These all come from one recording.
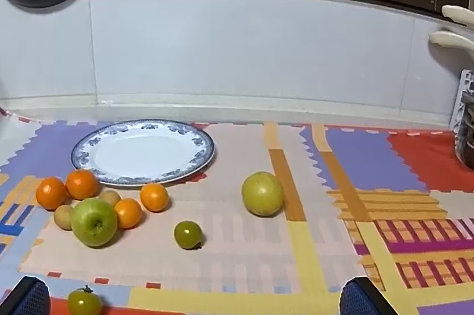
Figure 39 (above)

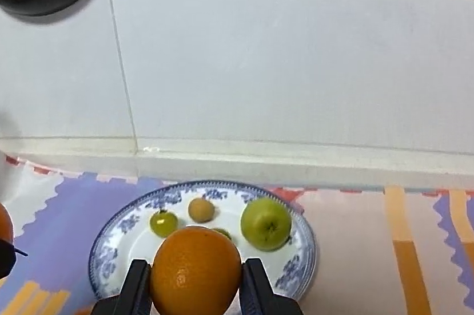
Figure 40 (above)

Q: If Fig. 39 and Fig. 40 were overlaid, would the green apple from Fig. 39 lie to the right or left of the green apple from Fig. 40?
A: left
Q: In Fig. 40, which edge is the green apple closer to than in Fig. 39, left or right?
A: right
